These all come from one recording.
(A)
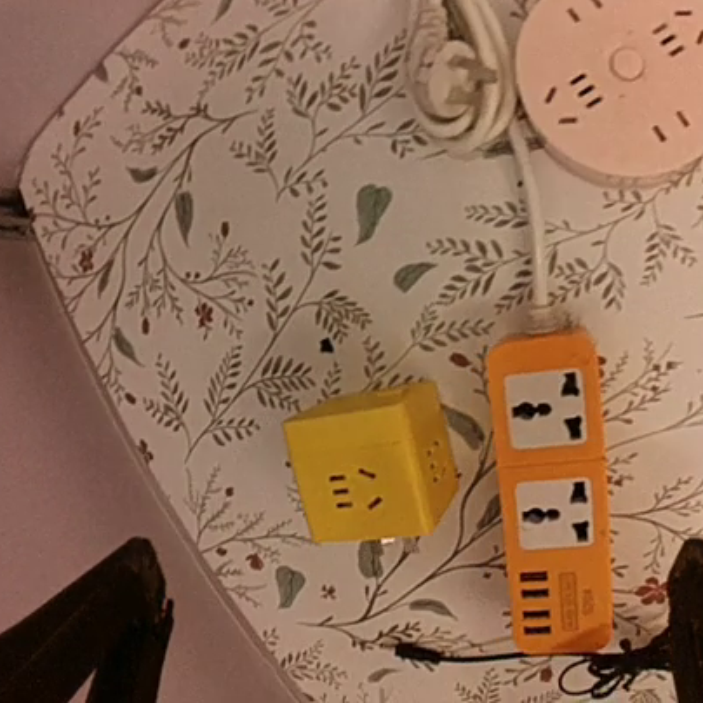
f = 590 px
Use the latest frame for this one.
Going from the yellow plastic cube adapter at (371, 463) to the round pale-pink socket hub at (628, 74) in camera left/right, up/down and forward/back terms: 111 mm right, 166 mm up and 3 mm back.
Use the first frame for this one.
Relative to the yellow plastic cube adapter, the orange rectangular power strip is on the right in the image.
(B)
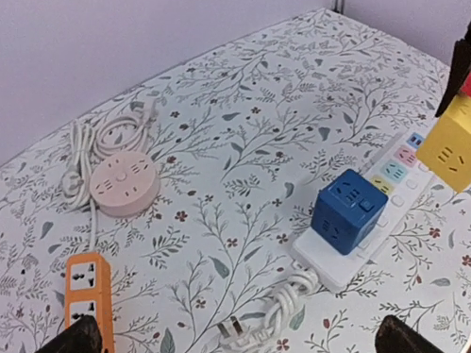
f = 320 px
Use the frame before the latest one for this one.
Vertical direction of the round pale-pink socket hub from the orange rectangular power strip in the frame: up
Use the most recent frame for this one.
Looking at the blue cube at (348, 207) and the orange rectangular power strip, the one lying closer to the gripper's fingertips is the blue cube.
